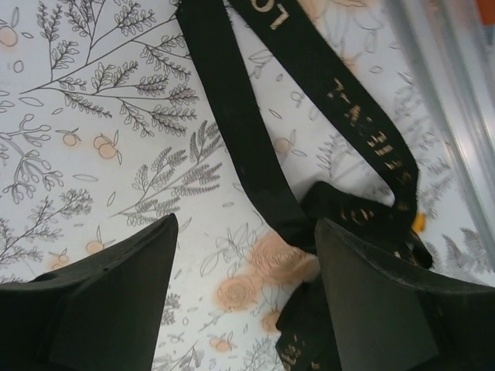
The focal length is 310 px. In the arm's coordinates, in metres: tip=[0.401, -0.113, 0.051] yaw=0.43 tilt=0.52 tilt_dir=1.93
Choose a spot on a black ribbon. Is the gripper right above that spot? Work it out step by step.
Black ribbon: at (247, 131)
Going straight down, the gripper lands at: (243, 194)
Offset right in the image ≈ 0.002 m
Offset up in the image ≈ 0.039 m
Image right, in the arm's axes = (cos(yaw), sin(yaw)) = (cos(0.43), sin(0.43)) = (0.909, 0.417)
Image up, in the arm's axes = (-sin(yaw), cos(yaw)) = (-0.417, 0.909)
Move = offset right × image right + offset up × image up = 0.002 × (0.909, 0.417) + 0.039 × (-0.417, 0.909) = (-0.014, 0.036) m
Target = tip + move = (0.401, -0.113) + (-0.014, 0.036) = (0.387, -0.077) m
Distance to move = √((-0.014)² + 0.036²) = 0.039 m
Lined up (within 0.02 m)? 0.039 ≥ 0.02, so no
